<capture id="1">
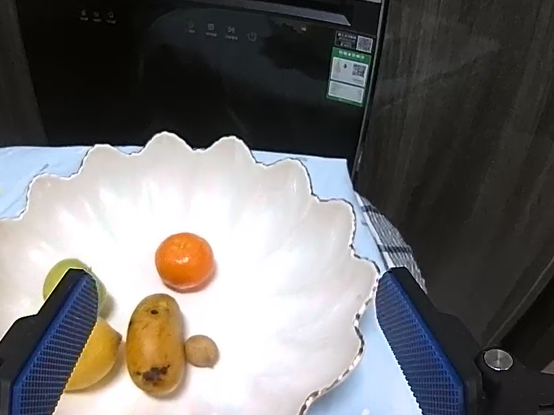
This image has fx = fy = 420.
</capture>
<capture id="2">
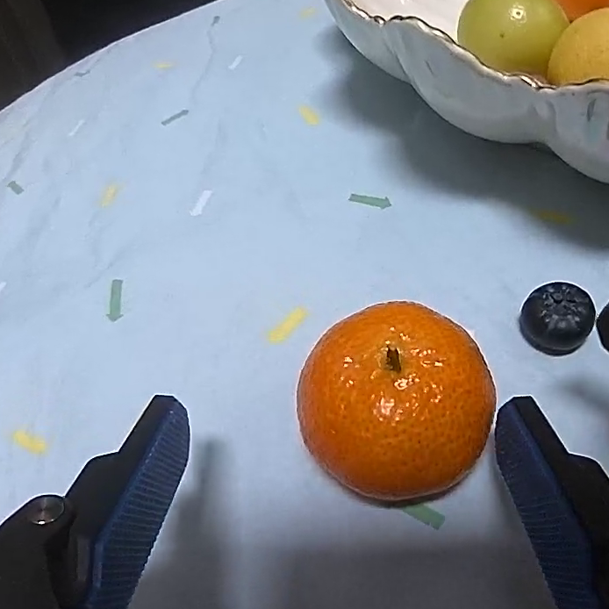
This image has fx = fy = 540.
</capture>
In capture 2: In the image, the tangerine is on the right.
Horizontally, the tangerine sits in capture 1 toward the left.
